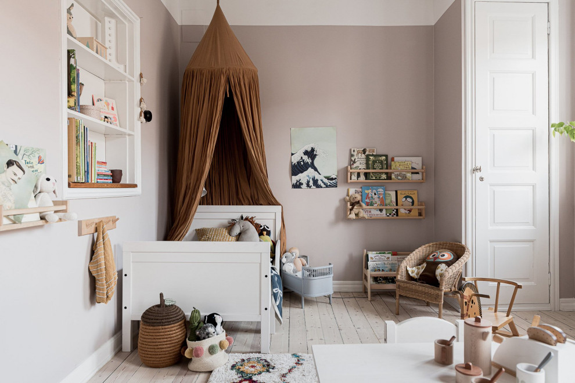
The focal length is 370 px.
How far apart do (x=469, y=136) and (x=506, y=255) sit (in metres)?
1.10

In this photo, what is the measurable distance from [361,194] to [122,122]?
2.36 m

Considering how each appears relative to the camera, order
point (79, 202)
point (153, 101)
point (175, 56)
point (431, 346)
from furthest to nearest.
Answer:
point (175, 56), point (153, 101), point (79, 202), point (431, 346)

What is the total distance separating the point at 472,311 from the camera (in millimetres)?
1809

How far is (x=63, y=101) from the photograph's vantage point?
1.87 m

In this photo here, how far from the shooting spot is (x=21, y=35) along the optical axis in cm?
160

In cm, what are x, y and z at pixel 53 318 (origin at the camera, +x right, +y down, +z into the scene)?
(-115, 63, 184)

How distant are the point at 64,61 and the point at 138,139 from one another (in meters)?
0.92

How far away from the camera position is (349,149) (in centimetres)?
390

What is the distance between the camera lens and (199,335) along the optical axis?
223 cm

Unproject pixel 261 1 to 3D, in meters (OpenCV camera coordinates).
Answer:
(-0.27, -1.97, 3.86)

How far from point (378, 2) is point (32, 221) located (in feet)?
12.2

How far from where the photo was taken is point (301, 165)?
388cm

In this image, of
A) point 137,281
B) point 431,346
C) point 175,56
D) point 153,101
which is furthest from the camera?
point 175,56

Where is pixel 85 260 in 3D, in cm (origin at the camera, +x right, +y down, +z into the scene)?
(-115, 39, 212)

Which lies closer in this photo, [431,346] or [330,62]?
[431,346]

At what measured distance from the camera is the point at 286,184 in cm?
389

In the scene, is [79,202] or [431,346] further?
[79,202]

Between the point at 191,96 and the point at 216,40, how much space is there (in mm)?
539

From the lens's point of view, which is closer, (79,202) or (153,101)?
(79,202)

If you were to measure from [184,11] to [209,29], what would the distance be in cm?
69

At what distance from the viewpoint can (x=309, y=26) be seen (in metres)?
3.88

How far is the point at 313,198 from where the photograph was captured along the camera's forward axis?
12.8ft
